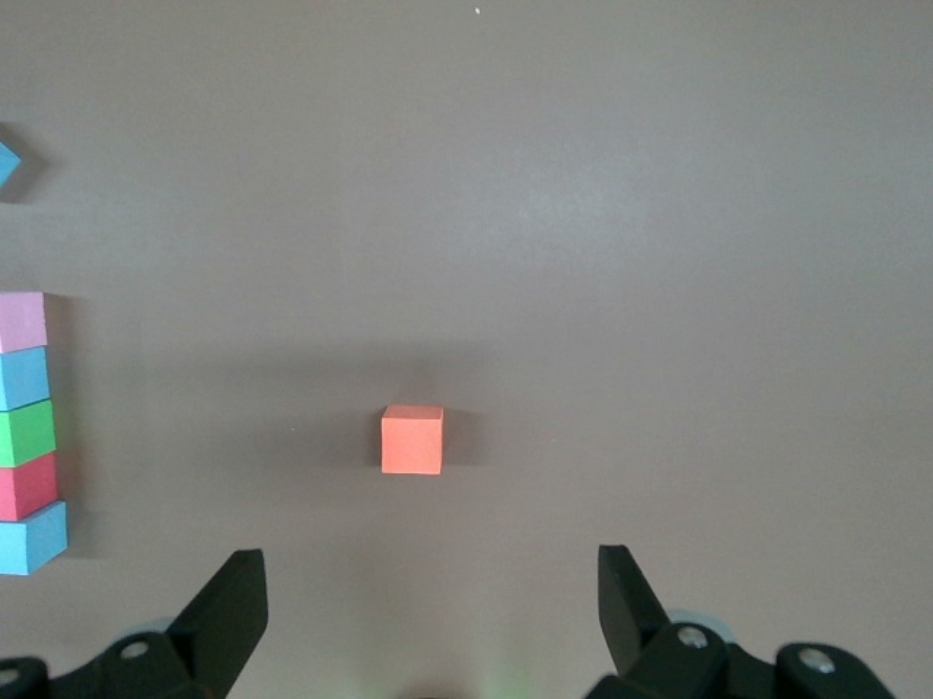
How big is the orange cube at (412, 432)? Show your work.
Physical size ≈ 7.2 cm
Edges: (412, 405), (412, 472)
Size in pixels = 472 - 405 = 67 px
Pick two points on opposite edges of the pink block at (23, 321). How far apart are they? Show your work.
Physical size ≈ 5.9 cm
Edges: (23, 293), (23, 348)
Size in pixels = 348 - 293 = 55 px
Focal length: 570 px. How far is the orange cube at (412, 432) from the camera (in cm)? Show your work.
Depth = focal length · physical size / size in pixels = 570 · 7.2 / 67 = 61.3 cm
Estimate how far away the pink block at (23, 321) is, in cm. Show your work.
Depth = focal length · physical size / size in pixels = 570 · 5.9 / 55 = 61.1 cm
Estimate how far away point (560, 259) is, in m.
0.619
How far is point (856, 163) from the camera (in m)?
0.603
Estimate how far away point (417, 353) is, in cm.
63.4
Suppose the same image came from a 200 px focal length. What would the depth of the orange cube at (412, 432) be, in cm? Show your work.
Depth = focal length · physical size / size in pixels = 200 · 7.2 / 67 = 21.5 cm
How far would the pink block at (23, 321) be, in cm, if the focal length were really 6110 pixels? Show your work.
Depth = focal length · physical size / size in pixels = 6110 · 5.9 / 55 = 655.4 cm
